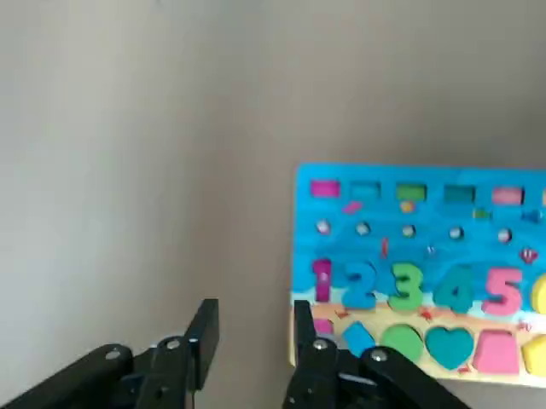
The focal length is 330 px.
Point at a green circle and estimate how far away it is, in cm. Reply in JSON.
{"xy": [403, 342], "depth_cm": 27.9}
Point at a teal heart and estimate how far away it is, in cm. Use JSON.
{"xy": [450, 348], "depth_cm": 27.5}
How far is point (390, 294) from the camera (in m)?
0.280
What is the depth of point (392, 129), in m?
0.275
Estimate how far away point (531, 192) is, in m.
0.265
